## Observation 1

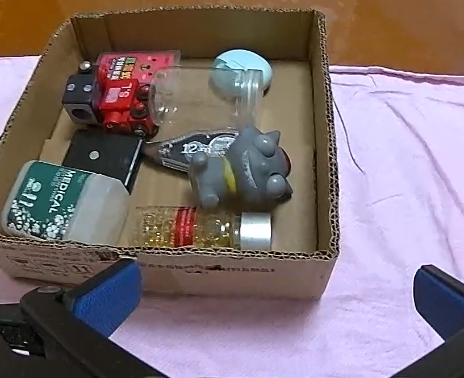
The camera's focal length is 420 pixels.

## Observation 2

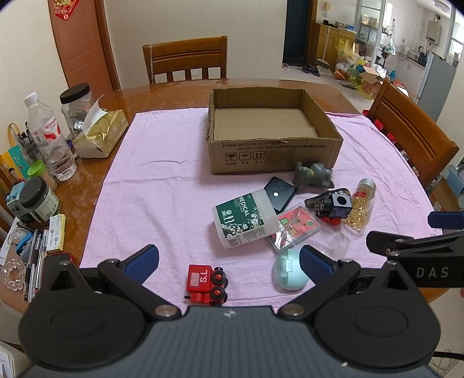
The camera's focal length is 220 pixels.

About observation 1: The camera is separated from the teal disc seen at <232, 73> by 366 mm.
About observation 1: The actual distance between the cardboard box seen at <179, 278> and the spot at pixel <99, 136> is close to 150 mm.
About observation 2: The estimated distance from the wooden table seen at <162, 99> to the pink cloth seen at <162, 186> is 380 mm.
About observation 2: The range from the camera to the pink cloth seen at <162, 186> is 383 mm.
